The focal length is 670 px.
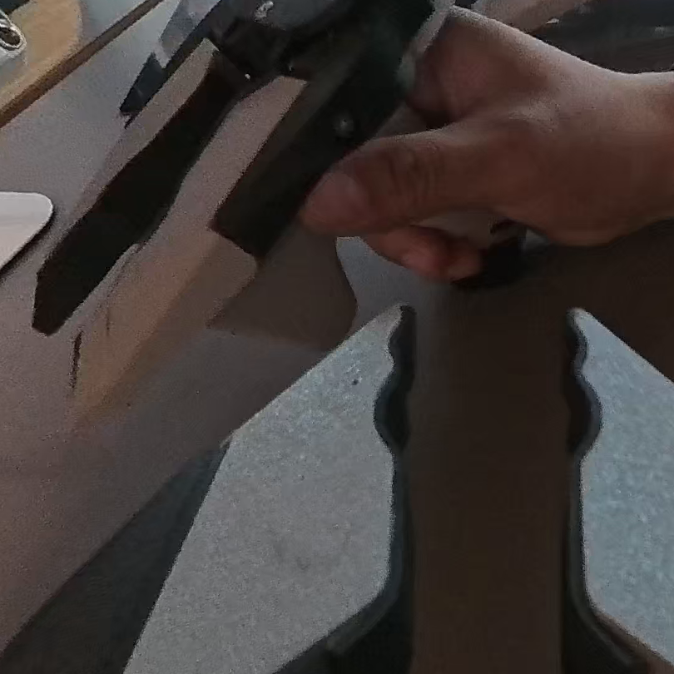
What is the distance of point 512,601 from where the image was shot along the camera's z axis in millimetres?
171

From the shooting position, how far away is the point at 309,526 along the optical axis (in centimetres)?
8.3

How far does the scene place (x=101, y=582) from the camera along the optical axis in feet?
0.265

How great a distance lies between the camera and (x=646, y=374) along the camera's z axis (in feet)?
0.329

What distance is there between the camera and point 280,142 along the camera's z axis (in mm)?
160

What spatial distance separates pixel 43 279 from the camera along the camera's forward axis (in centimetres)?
22.4

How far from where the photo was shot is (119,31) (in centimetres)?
58.5
